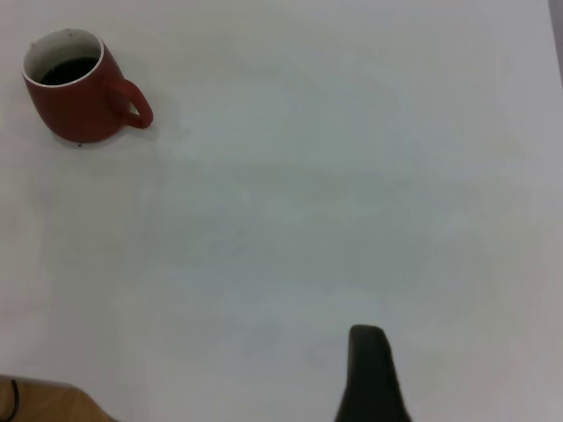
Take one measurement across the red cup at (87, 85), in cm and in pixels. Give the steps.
Real span: about 9.4 cm
Edges: (39, 114), (118, 68)
Span in pixels = sqrt((118 - 39)^2 + (114 - 68)^2) = 91 px
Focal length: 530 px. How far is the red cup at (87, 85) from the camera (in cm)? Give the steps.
Distance = focal length * real span / span in pixels = 530 * 9.4 / 91 = 54.7 cm
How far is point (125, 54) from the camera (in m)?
0.634
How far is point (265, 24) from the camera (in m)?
0.656
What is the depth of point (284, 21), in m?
0.658
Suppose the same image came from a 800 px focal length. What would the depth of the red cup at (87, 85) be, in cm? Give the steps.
Distance = focal length * real span / span in pixels = 800 * 9.4 / 91 = 82.6 cm
